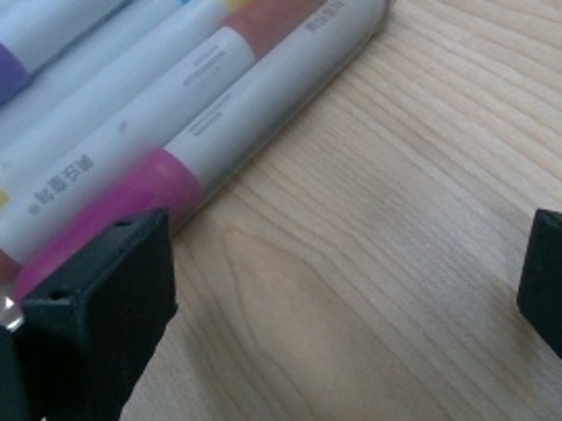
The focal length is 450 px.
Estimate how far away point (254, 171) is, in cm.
13.0
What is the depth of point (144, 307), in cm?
7.9
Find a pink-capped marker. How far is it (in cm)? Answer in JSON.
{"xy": [175, 177], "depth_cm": 10.8}
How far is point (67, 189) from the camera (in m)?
0.10
